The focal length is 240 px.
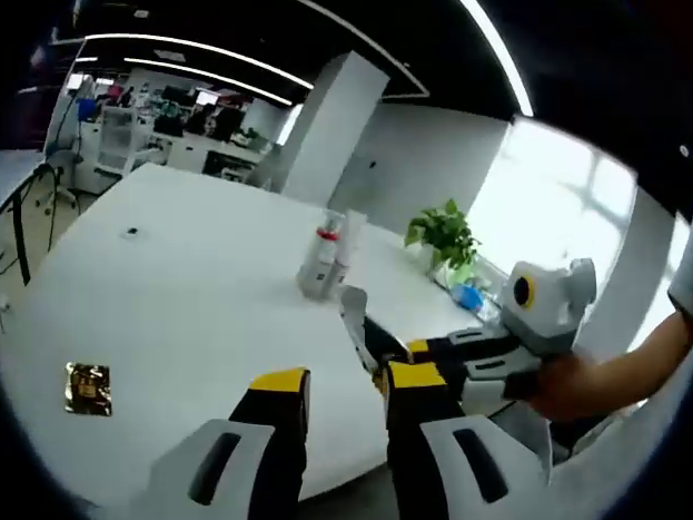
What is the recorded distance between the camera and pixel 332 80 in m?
2.35

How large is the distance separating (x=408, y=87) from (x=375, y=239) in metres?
3.07

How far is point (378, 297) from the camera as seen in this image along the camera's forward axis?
24.63 inches

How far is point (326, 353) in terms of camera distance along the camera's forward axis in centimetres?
35.1

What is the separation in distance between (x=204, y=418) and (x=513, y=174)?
2.84m

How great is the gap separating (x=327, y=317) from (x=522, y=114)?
122.44 inches

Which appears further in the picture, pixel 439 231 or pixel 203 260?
pixel 439 231

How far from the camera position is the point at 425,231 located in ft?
3.66

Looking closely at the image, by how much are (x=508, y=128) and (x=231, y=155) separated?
310.9cm

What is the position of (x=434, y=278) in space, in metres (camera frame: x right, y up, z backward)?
(0.412, -0.089, -1.052)

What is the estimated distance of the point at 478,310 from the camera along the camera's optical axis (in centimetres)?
86.4

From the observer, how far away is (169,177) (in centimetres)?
68.0

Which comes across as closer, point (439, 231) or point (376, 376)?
point (376, 376)

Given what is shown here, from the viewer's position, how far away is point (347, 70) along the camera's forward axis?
89.89 inches

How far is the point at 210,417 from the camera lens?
17.3 centimetres

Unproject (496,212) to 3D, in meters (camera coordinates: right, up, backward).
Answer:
(1.579, 0.500, -2.085)

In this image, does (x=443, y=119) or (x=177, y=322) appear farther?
(x=443, y=119)
